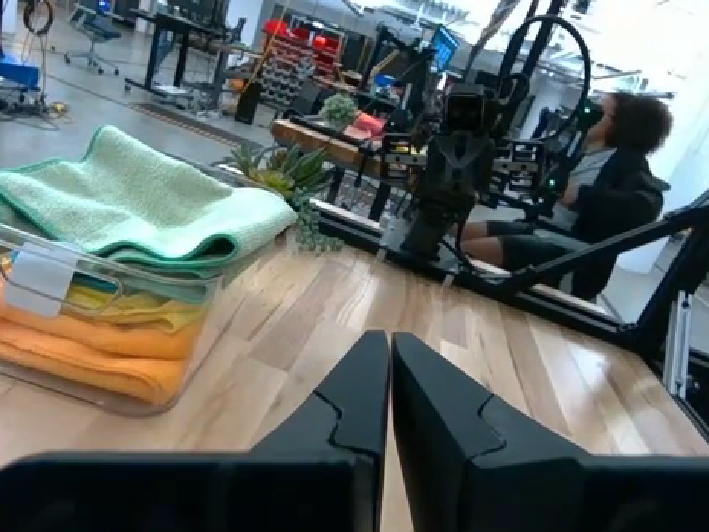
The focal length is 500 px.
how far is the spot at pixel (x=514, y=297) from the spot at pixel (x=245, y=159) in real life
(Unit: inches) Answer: 17.8 inches or so.
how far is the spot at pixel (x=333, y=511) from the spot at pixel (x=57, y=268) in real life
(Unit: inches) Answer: 11.8 inches or so.
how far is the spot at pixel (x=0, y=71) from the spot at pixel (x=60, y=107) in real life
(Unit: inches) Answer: 22.7 inches or so.
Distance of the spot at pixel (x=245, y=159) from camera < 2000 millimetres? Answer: Yes
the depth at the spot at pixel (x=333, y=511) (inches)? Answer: Roughly 1.4 inches.
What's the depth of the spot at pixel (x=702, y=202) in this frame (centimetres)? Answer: Close to 67.5 centimetres.
